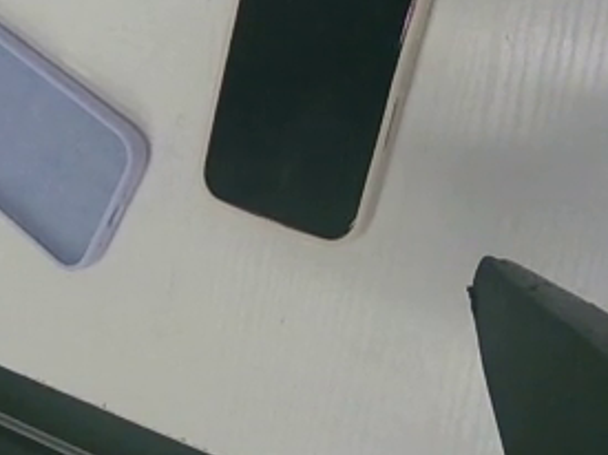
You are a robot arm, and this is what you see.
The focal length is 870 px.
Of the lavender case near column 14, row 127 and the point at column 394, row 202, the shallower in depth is the point at column 394, row 202.
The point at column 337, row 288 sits 351 mm from the camera.
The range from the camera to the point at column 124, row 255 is 390 mm.
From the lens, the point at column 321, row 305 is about 355 mm away.
